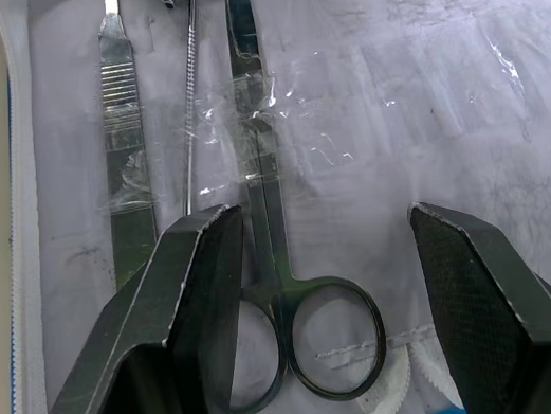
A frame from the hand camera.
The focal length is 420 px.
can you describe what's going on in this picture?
a gripper with two dark jaws is reaching over some metal tools lying on a pale, whitish surface. there's a tool with two finger loops between the jaws, and a flat-handled one and a thin rod over to the left. clear shiny plastic or tape seems to cover parts of them, and a zipper-like edge runs down the left side.
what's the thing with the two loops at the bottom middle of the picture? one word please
scissors
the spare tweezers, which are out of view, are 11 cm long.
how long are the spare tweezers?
11 cm
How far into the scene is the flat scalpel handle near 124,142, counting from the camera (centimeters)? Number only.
11
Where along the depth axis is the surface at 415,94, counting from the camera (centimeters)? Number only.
11
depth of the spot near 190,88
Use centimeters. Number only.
11
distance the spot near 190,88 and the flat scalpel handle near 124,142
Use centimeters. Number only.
2
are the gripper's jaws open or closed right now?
they're open
